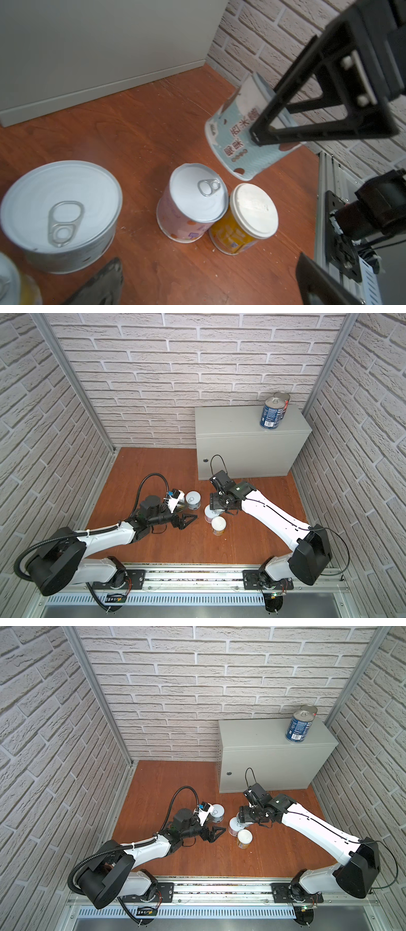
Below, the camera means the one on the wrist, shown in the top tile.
To aim the arm at the pale-blue-labelled tin at pixel (246,147), jog it 3.2 cm to the right and 3.3 cm up.
